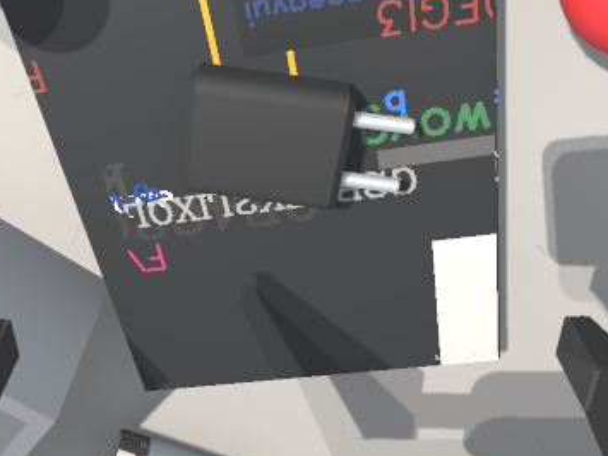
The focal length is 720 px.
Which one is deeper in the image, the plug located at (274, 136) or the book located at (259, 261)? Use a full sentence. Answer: Out of the book located at (259, 261) and the plug located at (274, 136), the one further from the camera is the book.
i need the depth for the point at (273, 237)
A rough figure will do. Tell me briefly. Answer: The point at (273, 237) sits 23 centimetres from the camera.
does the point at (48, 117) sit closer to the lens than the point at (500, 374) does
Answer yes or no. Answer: yes
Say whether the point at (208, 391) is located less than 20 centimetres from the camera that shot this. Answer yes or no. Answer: no
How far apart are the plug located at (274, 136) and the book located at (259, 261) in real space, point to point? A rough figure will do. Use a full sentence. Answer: A string stretched from the plug located at (274, 136) to the book located at (259, 261) would measure 6 centimetres.
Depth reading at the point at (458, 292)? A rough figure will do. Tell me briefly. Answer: The depth at the point at (458, 292) is 24 centimetres.
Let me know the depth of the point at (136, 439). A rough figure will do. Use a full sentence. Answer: Measured from the camera, the point at (136, 439) is 29 centimetres away.
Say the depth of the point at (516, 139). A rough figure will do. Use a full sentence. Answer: Seen from the camera, the point at (516, 139) lies at a depth of 23 centimetres.
